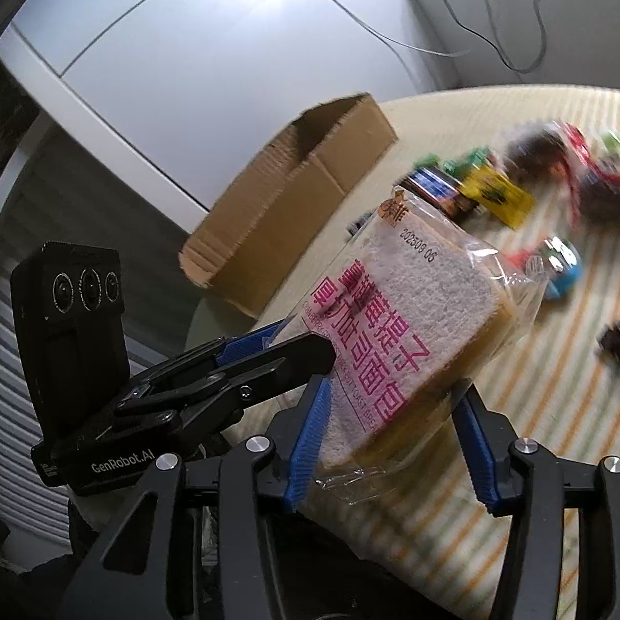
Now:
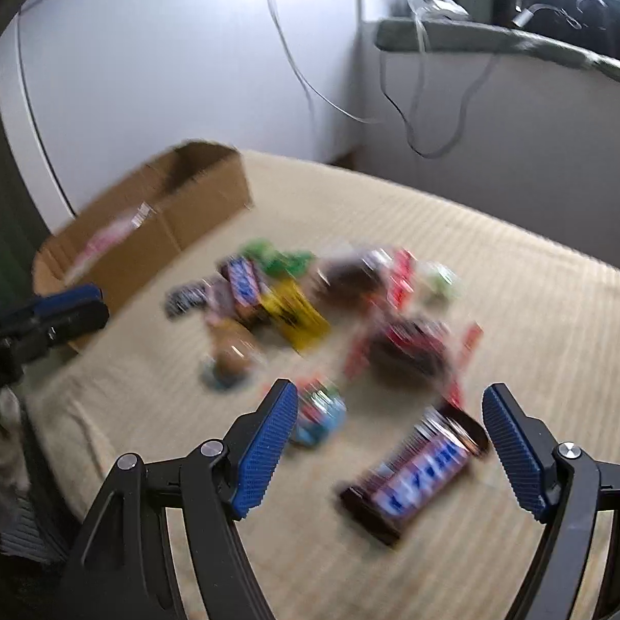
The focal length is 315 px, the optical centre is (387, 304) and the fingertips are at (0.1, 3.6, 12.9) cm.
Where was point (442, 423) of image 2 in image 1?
out of view
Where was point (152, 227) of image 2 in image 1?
[311, 171]
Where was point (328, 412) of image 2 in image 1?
[570, 261]
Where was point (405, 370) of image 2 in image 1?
[619, 215]
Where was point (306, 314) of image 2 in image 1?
[508, 190]
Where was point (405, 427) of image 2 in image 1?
out of view
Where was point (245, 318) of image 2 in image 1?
[450, 213]
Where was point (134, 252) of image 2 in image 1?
[297, 204]
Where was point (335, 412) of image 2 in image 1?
[575, 264]
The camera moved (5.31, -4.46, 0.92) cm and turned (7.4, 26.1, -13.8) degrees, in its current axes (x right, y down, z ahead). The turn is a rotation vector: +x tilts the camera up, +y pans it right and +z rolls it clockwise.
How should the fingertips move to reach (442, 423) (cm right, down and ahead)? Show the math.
In image 1: out of view, so can't triangulate
Estimated depth ≈ 15.4 cm
Right of the camera ≈ 2.9 cm
Down from the camera ≈ 6.2 cm
Offset = (right, down, depth) - fingertips = (2.9, 6.2, 15.4) - (0.1, 3.6, 12.9) = (2.8, 2.6, 2.5) cm
Would the fingertips close on that exact spot? no
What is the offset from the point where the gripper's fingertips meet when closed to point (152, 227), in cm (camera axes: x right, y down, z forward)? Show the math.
In image 1: (311, 171)
Lens distortion: too large to triangulate
Estimated depth ≈ 21.1 cm
Right of the camera ≈ -20.4 cm
Down from the camera ≈ -6.7 cm
Offset = (right, down, depth) - fingertips = (-20.4, -6.7, 21.1) - (0.1, 3.6, 12.9) = (-20.5, -10.3, 8.2) cm
Would the fingertips close on that exact spot? no
